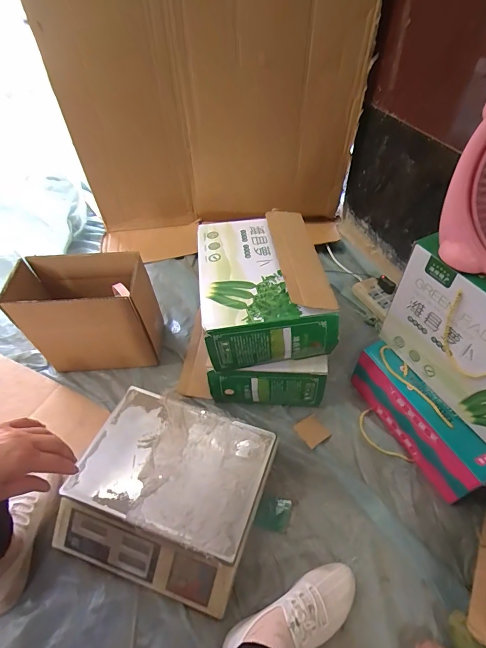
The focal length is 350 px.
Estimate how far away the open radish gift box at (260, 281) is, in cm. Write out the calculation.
Opposite edges: (268, 213), (268, 363)
True size ≈ 34.1 cm
Apparent size = 363 - 213 = 150 px
Distance from the camera = focal length × true size / apparent size = 350 × 34.1 / 150 = 79.6 cm
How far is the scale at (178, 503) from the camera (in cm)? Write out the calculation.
Opposite edges: (61, 487), (243, 550)
True size ≈ 37.0 cm
Apparent size = √((243 - 61)² + (550 - 487)²) = 193 px
Distance from the camera = focal length × true size / apparent size = 350 × 37.0 / 193 = 67.1 cm
